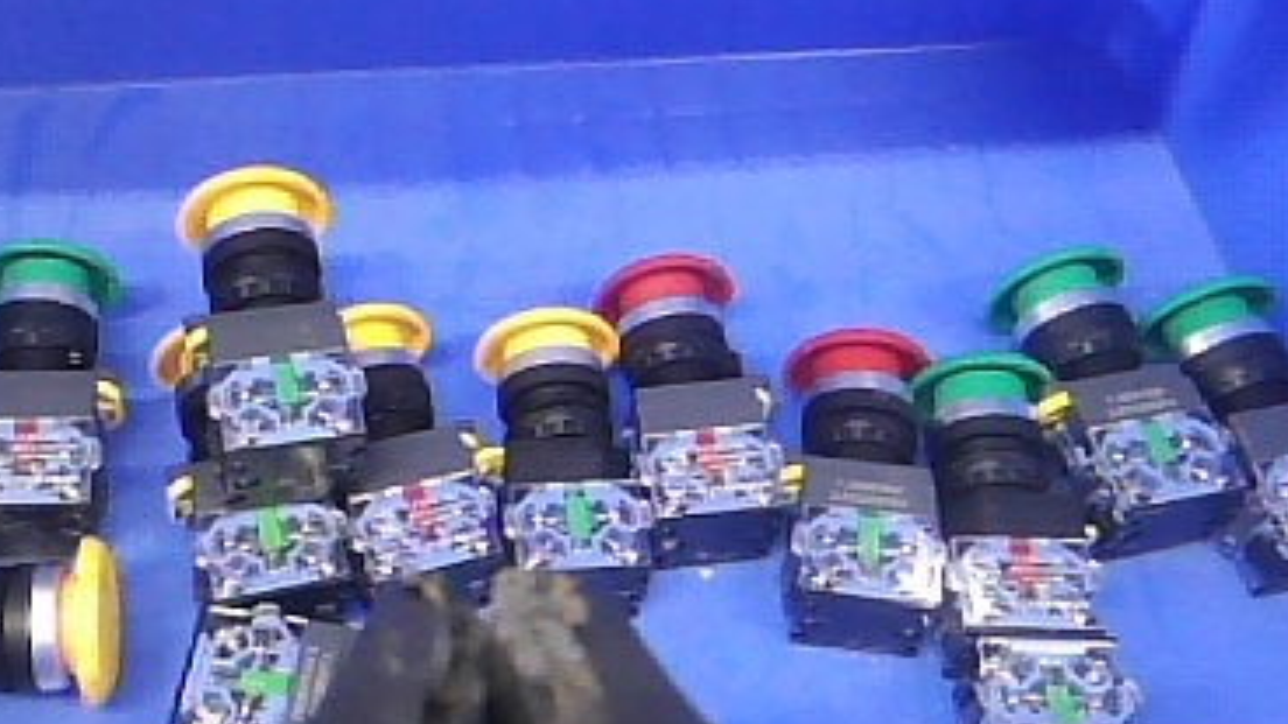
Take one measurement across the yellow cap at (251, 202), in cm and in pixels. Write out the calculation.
Physical size ≈ 3.6 cm
Edges: (180, 210), (326, 194)
Size in pixels = √((326 - 180)² + (210 - 194)²) = 147 px
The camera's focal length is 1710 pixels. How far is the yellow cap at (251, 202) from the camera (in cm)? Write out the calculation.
Depth = focal length · physical size / size in pixels = 1710 · 3.6 / 147 = 41.9 cm
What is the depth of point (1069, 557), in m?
0.408
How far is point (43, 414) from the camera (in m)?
0.418
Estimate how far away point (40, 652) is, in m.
0.384
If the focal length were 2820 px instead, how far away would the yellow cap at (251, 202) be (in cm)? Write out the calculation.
Depth = focal length · physical size / size in pixels = 2820 · 3.6 / 147 = 69.1 cm
